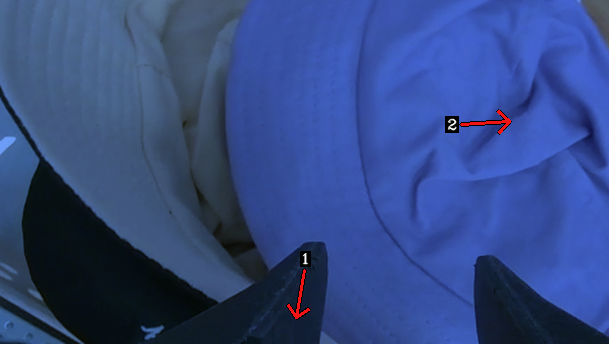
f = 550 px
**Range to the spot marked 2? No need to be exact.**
approximately 24 cm

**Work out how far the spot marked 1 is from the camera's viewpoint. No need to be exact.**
approximately 11 cm

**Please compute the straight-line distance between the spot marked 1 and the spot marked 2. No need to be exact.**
approximately 17 cm

